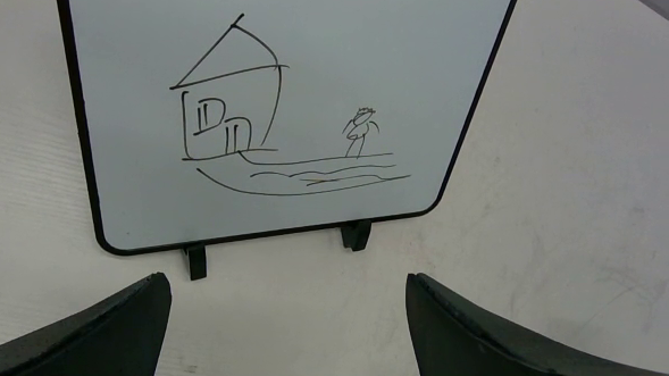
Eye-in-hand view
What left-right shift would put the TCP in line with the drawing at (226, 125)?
Left by 1.9in.
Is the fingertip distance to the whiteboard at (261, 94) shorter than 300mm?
Yes.
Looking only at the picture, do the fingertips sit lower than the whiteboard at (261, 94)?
Yes.
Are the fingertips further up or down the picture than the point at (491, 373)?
Up.
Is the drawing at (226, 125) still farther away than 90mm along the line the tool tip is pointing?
Yes.
